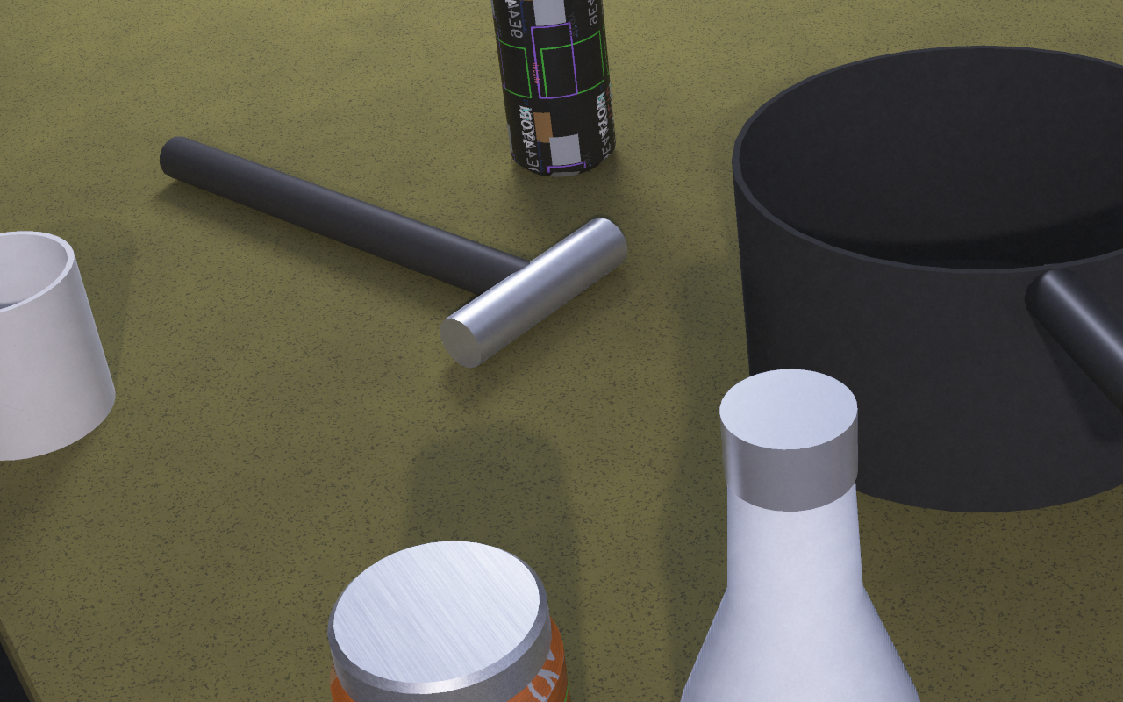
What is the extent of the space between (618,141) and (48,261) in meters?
0.34

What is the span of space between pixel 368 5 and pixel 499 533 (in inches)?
23.73

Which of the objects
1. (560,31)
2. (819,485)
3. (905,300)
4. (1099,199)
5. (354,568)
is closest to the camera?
(819,485)

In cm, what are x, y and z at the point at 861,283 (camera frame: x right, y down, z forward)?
(11.4, -2.5, 65.4)

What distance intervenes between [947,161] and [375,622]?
456 mm

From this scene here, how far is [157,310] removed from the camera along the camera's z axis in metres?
0.90

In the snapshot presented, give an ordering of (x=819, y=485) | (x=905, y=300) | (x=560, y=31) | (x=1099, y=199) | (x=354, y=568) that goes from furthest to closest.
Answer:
(x=560, y=31) > (x=1099, y=199) > (x=354, y=568) > (x=905, y=300) > (x=819, y=485)

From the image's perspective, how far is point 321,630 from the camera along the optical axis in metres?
0.68

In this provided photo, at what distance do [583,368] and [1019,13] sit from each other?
455mm

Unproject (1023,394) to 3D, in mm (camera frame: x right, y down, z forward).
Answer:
(177, 17, 661)

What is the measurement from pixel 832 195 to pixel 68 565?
1.261 feet

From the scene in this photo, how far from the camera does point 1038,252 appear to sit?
83.2 centimetres

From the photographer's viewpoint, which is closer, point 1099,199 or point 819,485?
point 819,485

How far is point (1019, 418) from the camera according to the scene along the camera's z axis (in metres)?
0.67

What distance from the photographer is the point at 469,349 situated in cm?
81.3

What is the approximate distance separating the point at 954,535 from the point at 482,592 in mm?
278

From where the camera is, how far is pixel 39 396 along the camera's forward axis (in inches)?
30.82

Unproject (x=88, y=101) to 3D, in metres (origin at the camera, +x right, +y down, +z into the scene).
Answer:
(-0.310, -0.163, 1.128)

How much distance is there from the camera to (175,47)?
3.898 feet

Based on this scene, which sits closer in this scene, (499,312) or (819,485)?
(819,485)

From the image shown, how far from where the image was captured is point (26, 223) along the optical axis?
3.257 ft

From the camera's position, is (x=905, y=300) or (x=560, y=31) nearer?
(x=905, y=300)

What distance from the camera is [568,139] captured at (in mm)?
954
